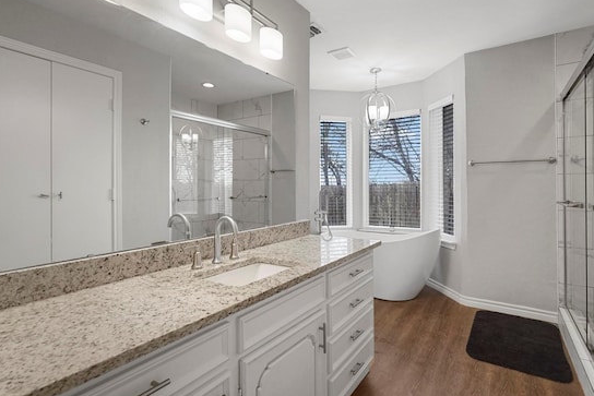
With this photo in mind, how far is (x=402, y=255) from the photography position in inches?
125

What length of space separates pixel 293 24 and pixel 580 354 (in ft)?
9.72

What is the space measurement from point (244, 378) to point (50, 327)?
58cm

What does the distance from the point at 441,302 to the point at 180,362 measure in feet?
10.1

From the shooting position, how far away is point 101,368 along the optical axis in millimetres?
675

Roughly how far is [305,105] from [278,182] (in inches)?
26.9

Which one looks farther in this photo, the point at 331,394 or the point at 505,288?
the point at 505,288

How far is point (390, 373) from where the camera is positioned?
6.84ft

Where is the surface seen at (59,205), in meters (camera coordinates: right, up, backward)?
(-0.82, -0.02, -1.11)

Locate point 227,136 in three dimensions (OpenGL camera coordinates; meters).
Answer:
(-0.40, 0.36, -1.83)

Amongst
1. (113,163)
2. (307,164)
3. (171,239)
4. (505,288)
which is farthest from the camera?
(505,288)

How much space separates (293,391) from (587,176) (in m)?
2.35

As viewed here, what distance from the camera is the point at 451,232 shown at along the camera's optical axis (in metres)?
3.48

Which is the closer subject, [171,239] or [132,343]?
[132,343]

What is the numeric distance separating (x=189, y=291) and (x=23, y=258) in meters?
0.51

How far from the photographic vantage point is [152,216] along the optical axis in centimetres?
140

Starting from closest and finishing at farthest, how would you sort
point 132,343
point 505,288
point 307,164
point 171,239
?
point 132,343, point 171,239, point 307,164, point 505,288

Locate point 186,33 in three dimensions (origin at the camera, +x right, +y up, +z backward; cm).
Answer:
(-54, 80, -150)

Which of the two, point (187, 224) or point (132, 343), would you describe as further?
point (187, 224)

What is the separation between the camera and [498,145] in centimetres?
294

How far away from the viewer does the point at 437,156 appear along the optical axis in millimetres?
3696

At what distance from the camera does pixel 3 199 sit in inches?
38.4

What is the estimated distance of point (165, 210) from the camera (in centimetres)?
146
